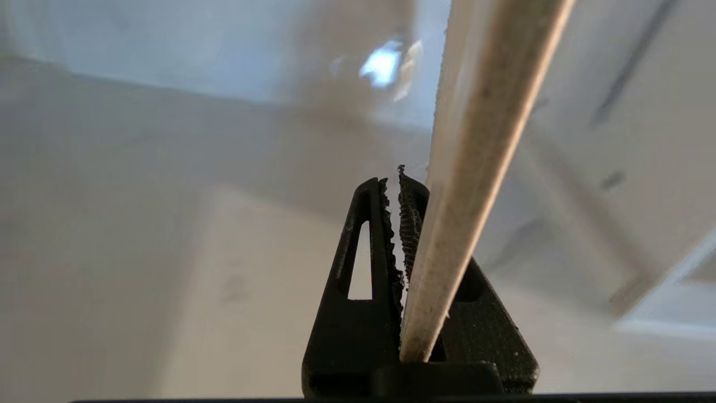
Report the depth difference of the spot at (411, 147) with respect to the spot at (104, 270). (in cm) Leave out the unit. 27.0
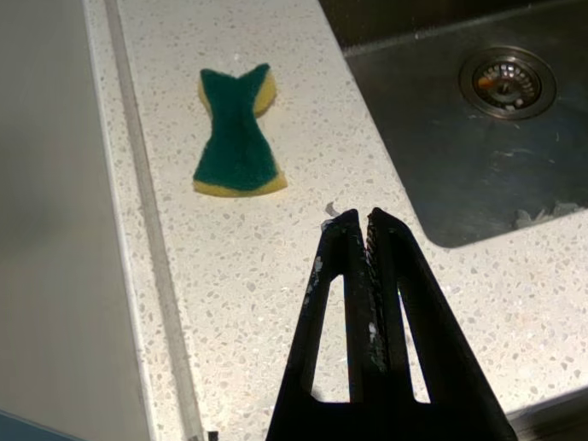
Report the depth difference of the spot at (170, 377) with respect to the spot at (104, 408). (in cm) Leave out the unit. 5.5
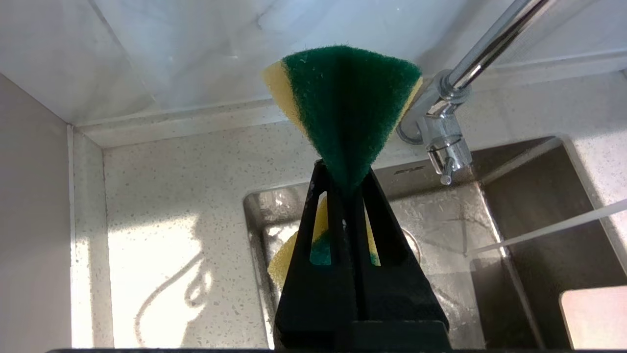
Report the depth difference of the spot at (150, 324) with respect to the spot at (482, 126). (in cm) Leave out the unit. -14.6
